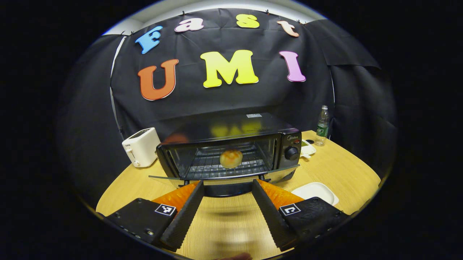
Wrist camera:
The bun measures 6 cm across.
